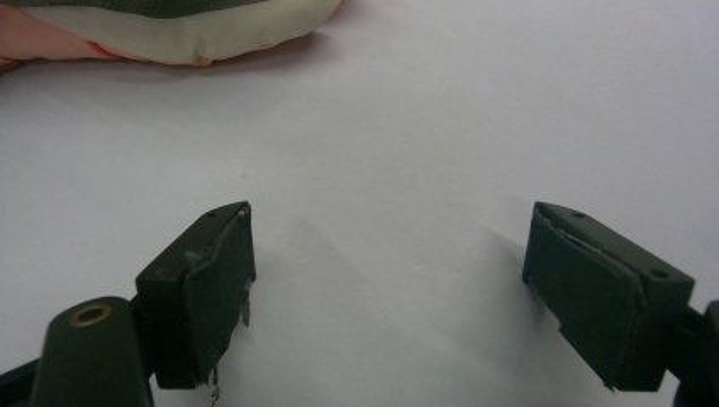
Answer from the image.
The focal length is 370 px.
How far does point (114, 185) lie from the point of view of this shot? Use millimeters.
125 millimeters.
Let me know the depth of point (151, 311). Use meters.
0.062 meters.
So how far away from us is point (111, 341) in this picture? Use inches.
2.1 inches.
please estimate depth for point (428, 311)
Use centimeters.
11.0 centimeters.
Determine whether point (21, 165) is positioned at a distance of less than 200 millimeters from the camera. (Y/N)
Y.
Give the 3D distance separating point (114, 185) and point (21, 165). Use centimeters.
3.5 centimeters.
